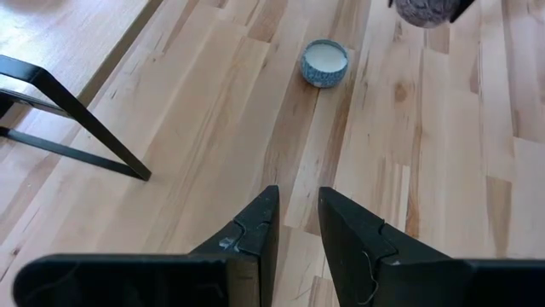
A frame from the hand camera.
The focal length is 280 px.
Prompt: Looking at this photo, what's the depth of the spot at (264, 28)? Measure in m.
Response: ~0.419 m

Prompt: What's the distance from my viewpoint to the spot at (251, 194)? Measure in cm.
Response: ~31.3 cm

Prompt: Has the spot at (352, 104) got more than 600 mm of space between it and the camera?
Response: No

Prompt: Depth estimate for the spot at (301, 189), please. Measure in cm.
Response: ~31.8 cm

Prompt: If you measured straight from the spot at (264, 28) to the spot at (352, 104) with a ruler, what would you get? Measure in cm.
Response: ~18.0 cm

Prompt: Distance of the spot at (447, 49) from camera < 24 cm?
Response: No

